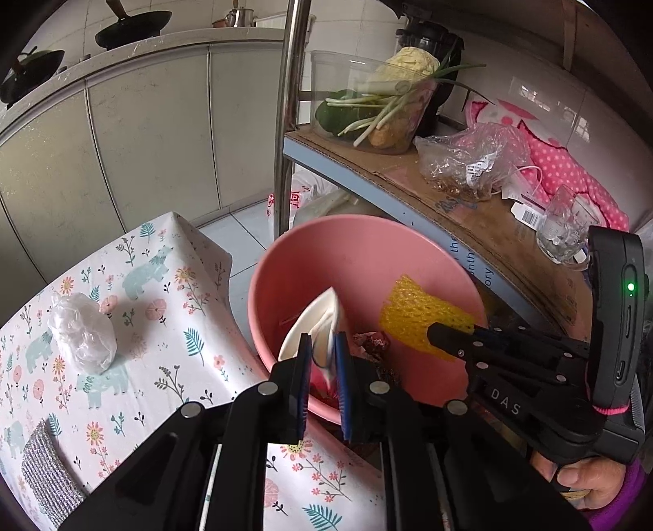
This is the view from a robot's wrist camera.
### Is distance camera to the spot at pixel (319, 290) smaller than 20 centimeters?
no

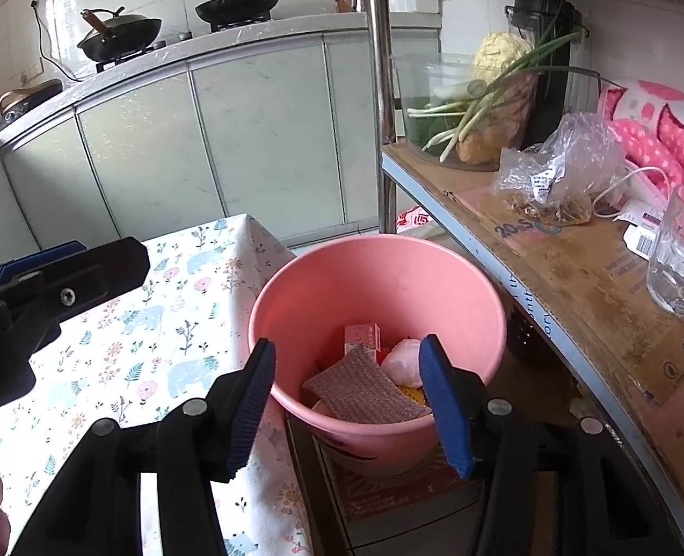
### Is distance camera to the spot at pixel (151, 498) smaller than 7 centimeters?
no

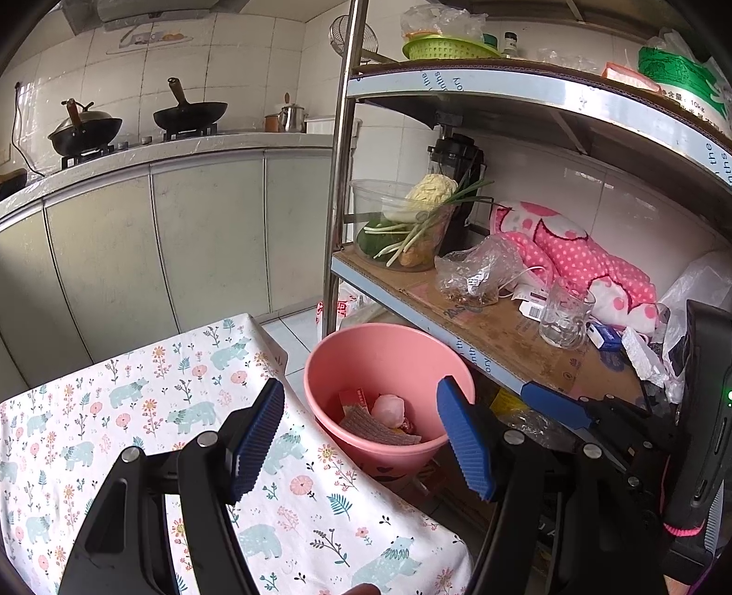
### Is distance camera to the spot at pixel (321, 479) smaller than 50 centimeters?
yes

